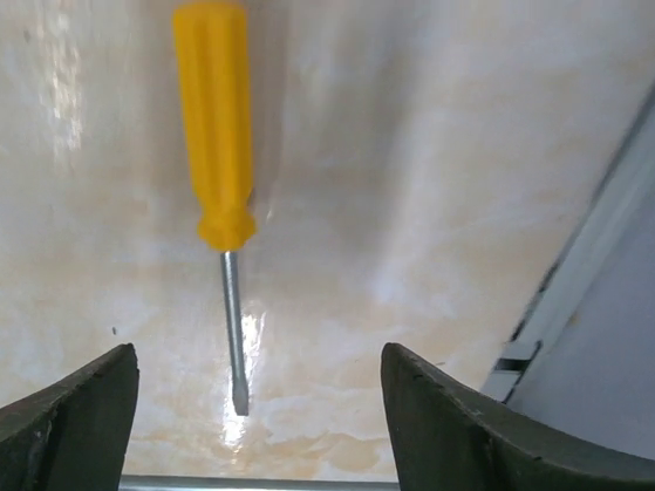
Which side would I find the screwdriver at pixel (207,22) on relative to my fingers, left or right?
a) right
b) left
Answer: b
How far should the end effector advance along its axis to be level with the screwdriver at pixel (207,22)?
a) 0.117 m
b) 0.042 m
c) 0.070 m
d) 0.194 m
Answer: b
